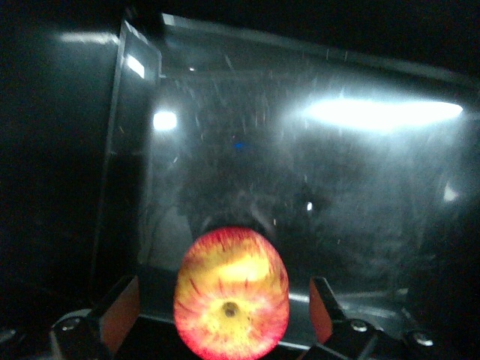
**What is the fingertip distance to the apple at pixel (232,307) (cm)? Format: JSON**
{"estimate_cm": 1.6}

